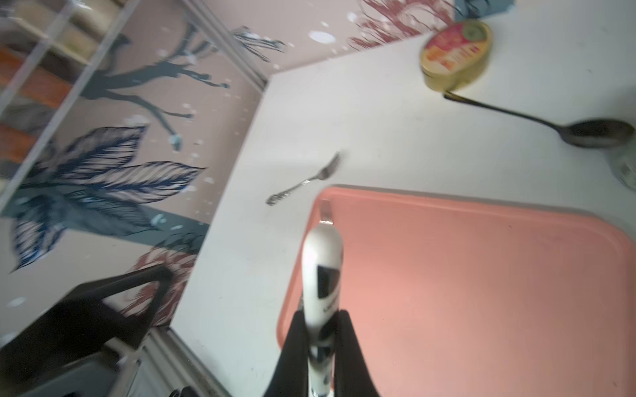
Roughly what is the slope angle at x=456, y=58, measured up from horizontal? 3°.
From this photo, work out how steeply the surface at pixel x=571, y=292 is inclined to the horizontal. 1°.
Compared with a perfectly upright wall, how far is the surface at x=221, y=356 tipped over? 90°.
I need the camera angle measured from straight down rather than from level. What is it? 39°.
